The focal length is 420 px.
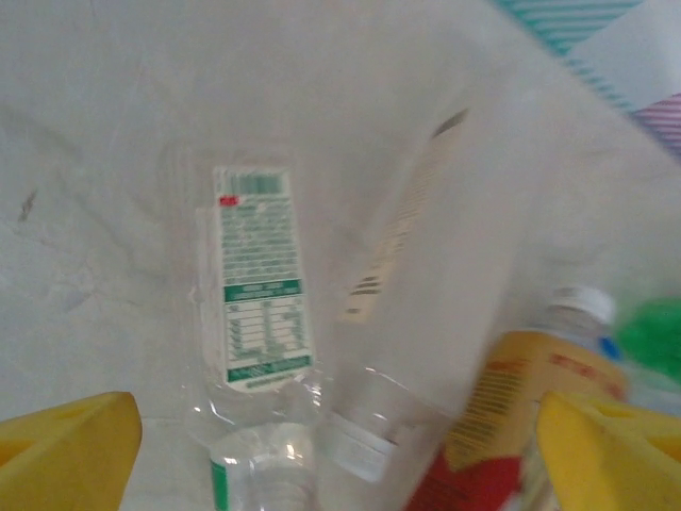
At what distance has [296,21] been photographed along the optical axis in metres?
0.22

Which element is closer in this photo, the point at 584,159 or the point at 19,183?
the point at 19,183

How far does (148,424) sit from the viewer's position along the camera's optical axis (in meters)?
0.17

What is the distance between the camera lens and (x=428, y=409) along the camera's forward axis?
17.4 cm

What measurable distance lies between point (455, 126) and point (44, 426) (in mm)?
213

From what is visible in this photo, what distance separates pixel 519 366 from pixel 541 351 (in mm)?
13

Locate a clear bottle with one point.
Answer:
(261, 275)

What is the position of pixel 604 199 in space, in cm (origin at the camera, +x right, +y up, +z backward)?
(20.1, 4.3, -30.7)

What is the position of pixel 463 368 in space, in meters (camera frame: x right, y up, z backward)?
(0.056, -0.049, -0.181)

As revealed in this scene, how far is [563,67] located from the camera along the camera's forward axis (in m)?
0.31

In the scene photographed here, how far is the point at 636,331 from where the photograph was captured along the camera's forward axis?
0.902 ft

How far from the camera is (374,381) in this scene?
16.8cm

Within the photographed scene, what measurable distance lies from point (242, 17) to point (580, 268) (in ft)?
0.87

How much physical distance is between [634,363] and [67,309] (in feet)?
1.08

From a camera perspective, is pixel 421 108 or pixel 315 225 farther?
pixel 421 108

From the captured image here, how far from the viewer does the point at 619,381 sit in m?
0.20

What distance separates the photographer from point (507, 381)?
0.20m

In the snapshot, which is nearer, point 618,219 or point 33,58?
point 33,58
